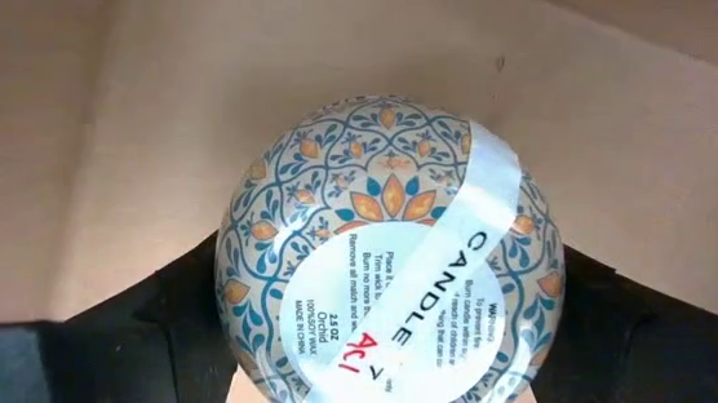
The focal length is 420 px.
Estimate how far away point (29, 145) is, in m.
0.159
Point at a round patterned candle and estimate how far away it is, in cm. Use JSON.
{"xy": [390, 265], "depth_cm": 6.8}
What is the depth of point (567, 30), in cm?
13.3
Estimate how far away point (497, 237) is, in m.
0.067
